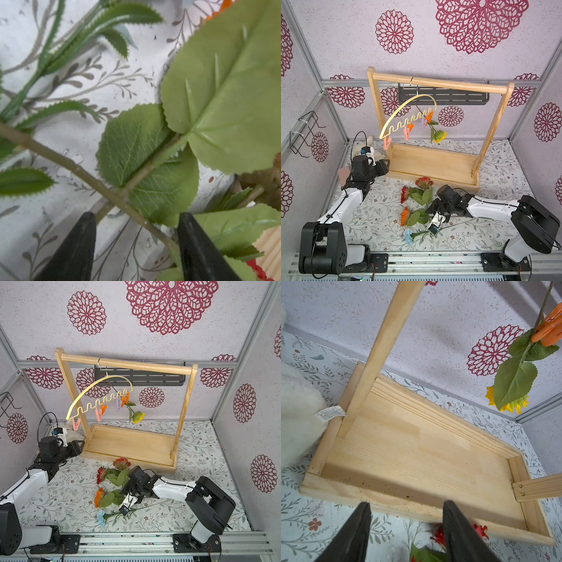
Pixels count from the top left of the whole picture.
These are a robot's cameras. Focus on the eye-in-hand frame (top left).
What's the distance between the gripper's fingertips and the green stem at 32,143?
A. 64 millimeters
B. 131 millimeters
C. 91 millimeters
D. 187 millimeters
A. 64 millimeters
